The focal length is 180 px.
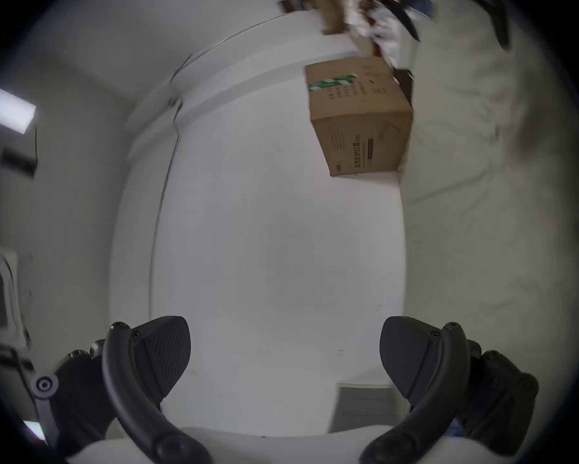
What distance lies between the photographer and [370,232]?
112.0 cm

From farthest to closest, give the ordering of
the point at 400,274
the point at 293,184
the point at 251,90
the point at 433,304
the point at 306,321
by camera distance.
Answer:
the point at 251,90 → the point at 293,184 → the point at 306,321 → the point at 400,274 → the point at 433,304

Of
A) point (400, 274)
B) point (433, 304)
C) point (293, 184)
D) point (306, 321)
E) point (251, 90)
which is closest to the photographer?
point (433, 304)

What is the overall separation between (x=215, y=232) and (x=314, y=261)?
0.89 m

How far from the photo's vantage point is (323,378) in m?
1.01

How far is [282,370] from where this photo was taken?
1.11 meters

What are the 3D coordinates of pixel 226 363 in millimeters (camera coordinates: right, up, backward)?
(-543, -1145, -1256)

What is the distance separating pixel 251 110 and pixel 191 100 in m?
1.30

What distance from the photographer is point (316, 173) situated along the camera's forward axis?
1.31 meters

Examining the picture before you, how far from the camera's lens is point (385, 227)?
109.3 centimetres

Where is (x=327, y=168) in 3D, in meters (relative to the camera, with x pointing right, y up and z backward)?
(0.286, 0.476, -1.295)

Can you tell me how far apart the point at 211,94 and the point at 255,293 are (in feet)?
8.23

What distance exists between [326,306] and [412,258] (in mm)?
621

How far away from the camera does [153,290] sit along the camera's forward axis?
170.5 centimetres

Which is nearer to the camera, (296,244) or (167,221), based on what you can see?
(296,244)

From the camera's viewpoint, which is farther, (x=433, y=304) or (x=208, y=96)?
(x=208, y=96)

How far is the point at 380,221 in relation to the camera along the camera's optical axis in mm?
1111

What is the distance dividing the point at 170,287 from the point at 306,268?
1.47m

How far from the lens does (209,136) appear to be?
1.81 m

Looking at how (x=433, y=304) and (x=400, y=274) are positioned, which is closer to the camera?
(x=433, y=304)

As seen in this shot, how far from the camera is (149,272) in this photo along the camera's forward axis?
1779 mm

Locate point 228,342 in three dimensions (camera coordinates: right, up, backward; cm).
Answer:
(-50.7, -92.5, -128.8)

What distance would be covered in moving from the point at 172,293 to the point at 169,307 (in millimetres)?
166
